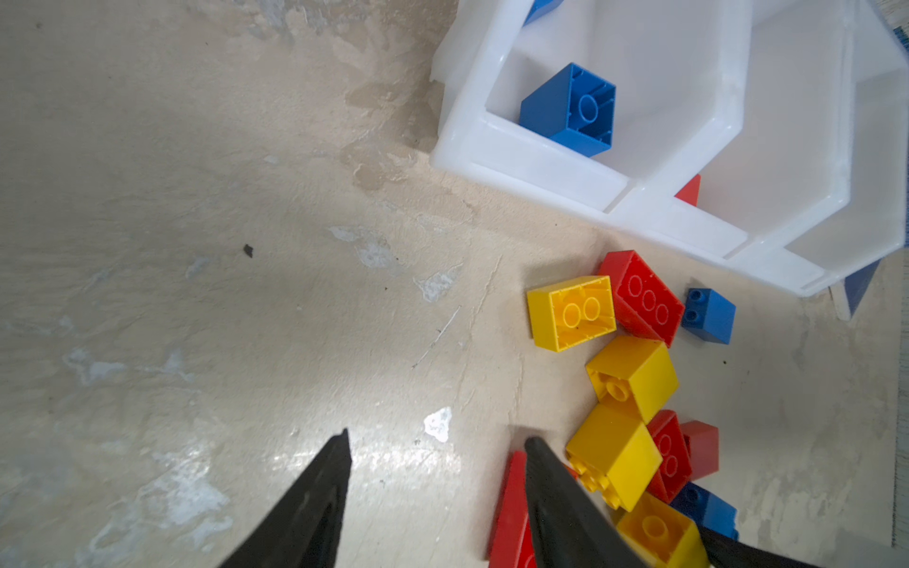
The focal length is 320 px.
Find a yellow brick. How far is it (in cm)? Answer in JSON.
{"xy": [573, 316], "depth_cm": 18.6}
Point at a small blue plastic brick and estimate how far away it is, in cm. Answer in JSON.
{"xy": [569, 109], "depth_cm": 16.4}
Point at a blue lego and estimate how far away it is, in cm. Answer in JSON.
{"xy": [711, 513], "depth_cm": 21.3}
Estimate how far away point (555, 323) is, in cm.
17.6
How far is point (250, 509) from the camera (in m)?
0.137
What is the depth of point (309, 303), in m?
0.148
